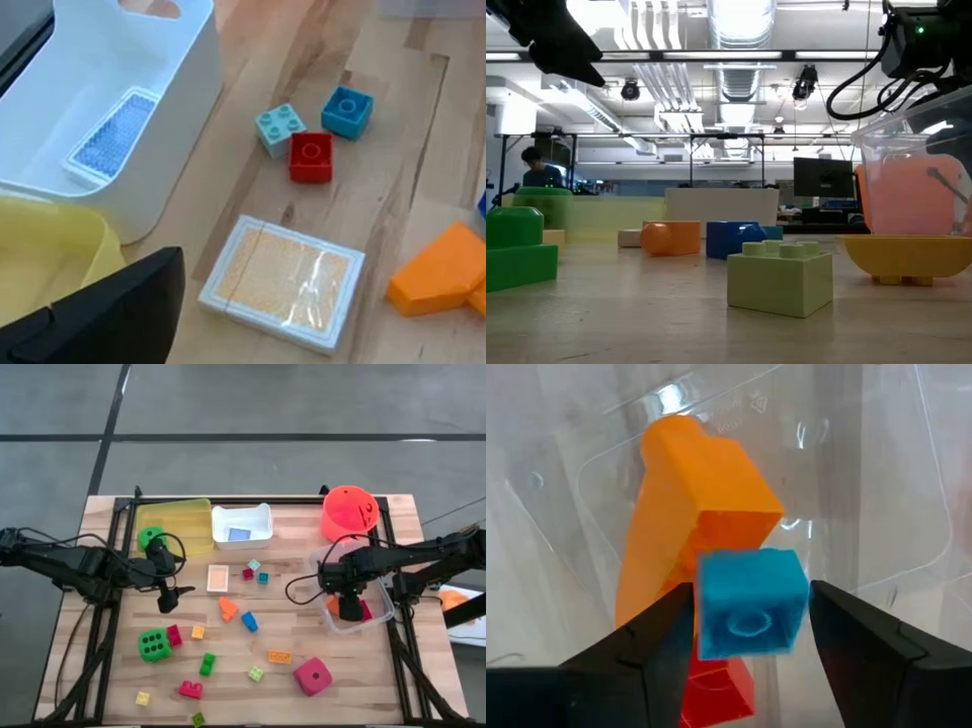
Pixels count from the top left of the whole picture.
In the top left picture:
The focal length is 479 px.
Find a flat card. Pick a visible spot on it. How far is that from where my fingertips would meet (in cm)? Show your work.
Where the fingertips would meet: at (354, 266), depth ≈ 11.0 cm
Flat card: at (280, 284), depth ≈ 30.3 cm
Ahead = object depth - fingertip depth = 30.3 - 11.0 = 19.3 cm
Right of the fingertips ≈ -2.9 cm
Down from the fingertips ≈ 4.6 cm
Total distance = √(ahead² + right² + down²) = √(19.3² + (-2.9)² + 4.6²) = 20.1 cm
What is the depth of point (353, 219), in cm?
34.8
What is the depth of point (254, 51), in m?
0.448
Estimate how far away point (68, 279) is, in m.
0.327
